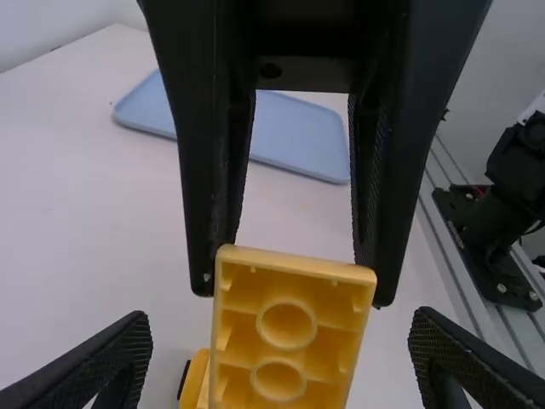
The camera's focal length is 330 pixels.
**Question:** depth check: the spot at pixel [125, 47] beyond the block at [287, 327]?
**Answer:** yes

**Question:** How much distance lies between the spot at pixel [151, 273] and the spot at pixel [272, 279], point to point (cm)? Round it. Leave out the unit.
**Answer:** 28

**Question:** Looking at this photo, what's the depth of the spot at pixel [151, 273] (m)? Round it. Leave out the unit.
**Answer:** 0.31

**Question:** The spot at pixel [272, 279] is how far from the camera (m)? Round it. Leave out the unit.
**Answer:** 0.07

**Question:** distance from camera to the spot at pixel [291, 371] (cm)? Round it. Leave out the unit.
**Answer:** 8

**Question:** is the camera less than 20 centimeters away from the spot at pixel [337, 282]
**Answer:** yes

